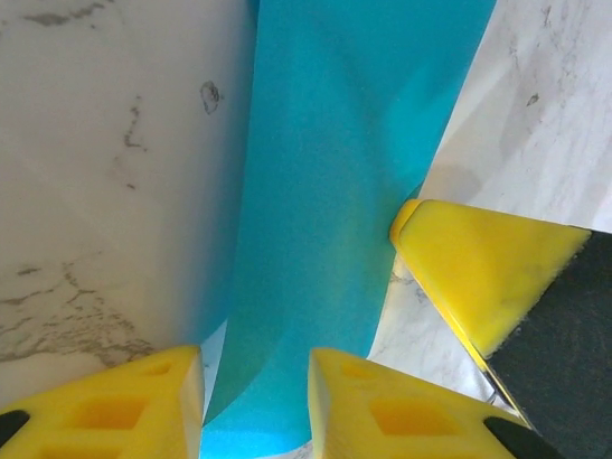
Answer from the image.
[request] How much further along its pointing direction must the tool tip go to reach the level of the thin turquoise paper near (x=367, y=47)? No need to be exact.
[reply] Around 4cm to go.
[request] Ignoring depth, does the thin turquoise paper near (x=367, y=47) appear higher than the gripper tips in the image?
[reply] Yes.
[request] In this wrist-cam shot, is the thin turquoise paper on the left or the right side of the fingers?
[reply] From what I can see, right.
